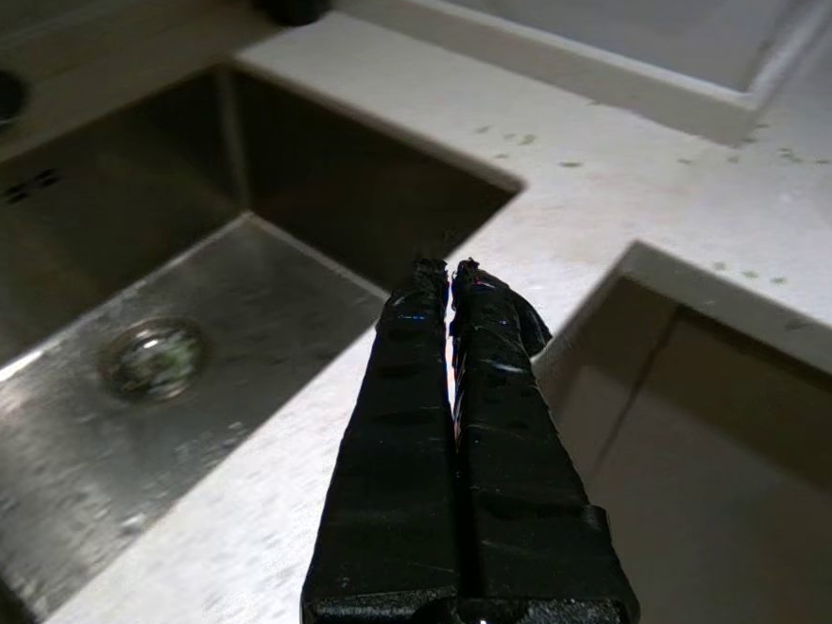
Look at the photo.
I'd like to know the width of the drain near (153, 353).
~0.108 metres

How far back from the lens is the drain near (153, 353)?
~0.676 metres

